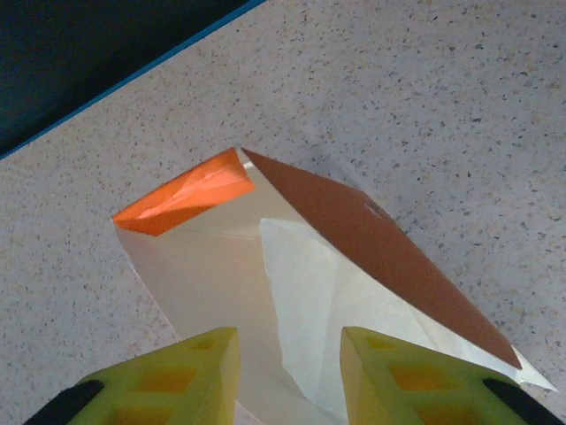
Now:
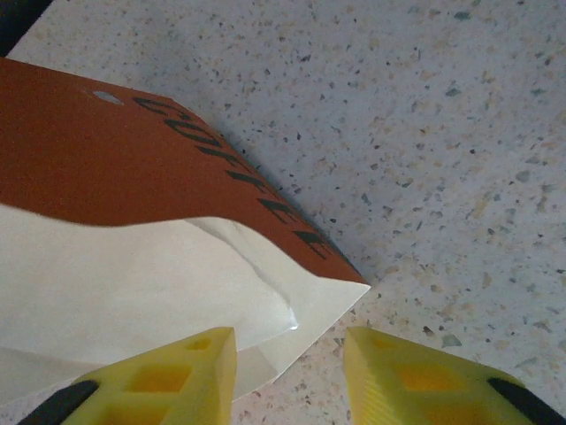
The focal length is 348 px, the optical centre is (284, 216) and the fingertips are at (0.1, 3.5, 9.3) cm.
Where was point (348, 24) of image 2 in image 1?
[514, 102]
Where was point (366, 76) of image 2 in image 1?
[528, 141]
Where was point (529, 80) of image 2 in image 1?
out of view
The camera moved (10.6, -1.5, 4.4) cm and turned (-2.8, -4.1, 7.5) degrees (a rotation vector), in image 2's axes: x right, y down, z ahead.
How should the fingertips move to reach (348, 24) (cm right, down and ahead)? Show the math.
Match in image 1: (514, 102)
Lens distortion: small
Corrected for the turn = (514, 102) rotated by (2.8, 4.1, -7.5) degrees = (537, 43)
Parallax in x = 537 - 348 = 189 px
Pixels from centre = 537 - 284 = 253 px
Depth = (focal length * move right - pixels from centre * move ahead) / parallax = (348 * 10.6 - 253 * 4.4) / 189 = (3688.8 - 1113.2) / 189 = 2575.6 / 189 = 13.6 cm
Right of the camera = (x - centre x) * depth / focal length = (348 - 284) * 13.6 / 348 = 2.5 cm
Down from the camera = (y - centre y) * depth / focal length = (24 - 216) * 13.6 / 348 = -7.5 cm
From the fingertips = (right, down, depth) - fingertips = (2.5, -7.5, 13.6) - (0.1, 3.5, 9.3) = (2.4, -11.0, 4.3) cm
Between the fingers? no
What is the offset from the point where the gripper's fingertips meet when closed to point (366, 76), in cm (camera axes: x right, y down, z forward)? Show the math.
Match in image 1: (528, 141)
Lens distortion: small
Corrected for the turn = (528, 141) rotated by (2.8, 4.1, -7.5) degrees = (557, 83)
Parallax in x = 557 - 366 = 191 px
Pixels from centre = 557 - 284 = 273 px
Depth = (focal length * move right - pixels from centre * move ahead) / parallax = (348 * 10.6 - 273 * 4.4) / 191 = (3688.8 - 1201.2) / 191 = 2487.6 / 191 = 13.0 cm
Right of the camera = (x - centre x) * depth / focal length = (366 - 284) * 13.0 / 348 = 3.1 cm
Down from the camera = (y - centre y) * depth / focal length = (76 - 216) * 13.0 / 348 = -5.2 cm
From the fingertips = (right, down, depth) - fingertips = (3.1, -5.2, 13.0) - (0.1, 3.5, 9.3) = (3.0, -8.7, 3.7) cm
Between the fingers? no
